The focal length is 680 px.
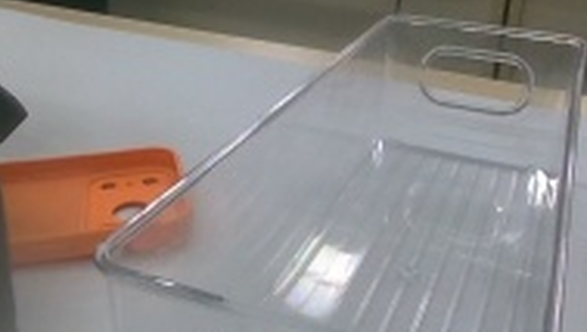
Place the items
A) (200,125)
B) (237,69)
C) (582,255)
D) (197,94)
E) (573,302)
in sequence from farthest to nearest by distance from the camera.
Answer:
1. (237,69)
2. (197,94)
3. (200,125)
4. (582,255)
5. (573,302)

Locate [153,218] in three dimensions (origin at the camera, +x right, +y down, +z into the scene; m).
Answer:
(-0.035, 0.013, 0.169)

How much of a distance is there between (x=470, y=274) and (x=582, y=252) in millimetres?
56

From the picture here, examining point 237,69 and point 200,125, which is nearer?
point 200,125

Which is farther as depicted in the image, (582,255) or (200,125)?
(200,125)

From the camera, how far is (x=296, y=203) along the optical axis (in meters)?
0.273

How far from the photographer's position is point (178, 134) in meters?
0.389

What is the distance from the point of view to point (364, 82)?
32.9 cm

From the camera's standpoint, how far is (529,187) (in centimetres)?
34.1

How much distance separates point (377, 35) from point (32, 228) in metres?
0.184

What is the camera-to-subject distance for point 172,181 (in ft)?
1.077

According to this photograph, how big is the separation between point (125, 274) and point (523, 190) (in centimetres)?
24.2

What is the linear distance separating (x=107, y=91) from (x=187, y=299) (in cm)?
32.9

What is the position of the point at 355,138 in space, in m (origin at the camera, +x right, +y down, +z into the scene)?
(0.030, -0.014, 0.336)

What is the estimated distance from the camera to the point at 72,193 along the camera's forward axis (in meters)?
0.320

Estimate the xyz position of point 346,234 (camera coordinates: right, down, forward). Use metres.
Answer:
(0.023, 0.030, 0.299)

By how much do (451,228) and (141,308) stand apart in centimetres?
18.7

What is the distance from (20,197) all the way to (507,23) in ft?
4.520

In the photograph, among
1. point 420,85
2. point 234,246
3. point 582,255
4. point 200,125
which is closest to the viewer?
point 234,246

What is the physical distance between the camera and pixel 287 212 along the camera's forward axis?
265 millimetres

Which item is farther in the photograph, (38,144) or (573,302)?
(38,144)

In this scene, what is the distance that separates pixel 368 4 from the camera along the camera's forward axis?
1.586 meters

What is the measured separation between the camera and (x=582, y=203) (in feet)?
1.092
